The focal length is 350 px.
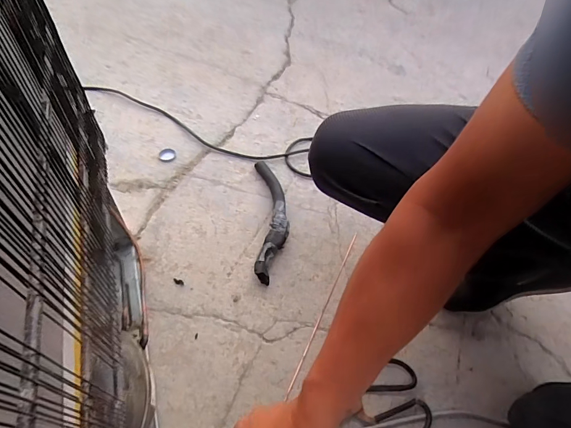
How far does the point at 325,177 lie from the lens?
0.49m

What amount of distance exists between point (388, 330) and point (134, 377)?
0.918 feet

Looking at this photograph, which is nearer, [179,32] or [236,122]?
[236,122]

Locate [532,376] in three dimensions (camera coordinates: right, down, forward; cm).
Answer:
(41.9, 27.7, 59.9)

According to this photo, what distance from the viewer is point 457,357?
0.61 meters

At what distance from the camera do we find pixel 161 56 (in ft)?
3.58

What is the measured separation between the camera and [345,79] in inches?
43.36

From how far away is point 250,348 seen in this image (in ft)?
1.91

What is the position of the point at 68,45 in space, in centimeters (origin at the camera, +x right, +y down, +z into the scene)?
(-65.7, -51.0, 104.3)

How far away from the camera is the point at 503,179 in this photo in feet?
0.85

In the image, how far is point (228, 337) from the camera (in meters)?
0.59

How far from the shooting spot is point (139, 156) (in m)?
0.82

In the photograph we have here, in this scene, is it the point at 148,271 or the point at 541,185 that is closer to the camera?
the point at 541,185

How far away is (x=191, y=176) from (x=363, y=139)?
0.46 metres

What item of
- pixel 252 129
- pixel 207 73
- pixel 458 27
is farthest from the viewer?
pixel 458 27

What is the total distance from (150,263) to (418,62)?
1.09 meters

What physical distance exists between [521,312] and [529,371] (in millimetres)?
106

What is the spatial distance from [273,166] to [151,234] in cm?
31.5

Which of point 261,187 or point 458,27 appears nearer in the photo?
point 261,187

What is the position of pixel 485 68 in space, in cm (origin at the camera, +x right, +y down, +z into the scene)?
(68.3, -50.0, 120.3)

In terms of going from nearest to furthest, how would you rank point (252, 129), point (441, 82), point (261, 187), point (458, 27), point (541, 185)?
1. point (541, 185)
2. point (261, 187)
3. point (252, 129)
4. point (441, 82)
5. point (458, 27)

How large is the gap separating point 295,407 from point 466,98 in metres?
1.20

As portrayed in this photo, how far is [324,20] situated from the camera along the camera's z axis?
122.3 cm
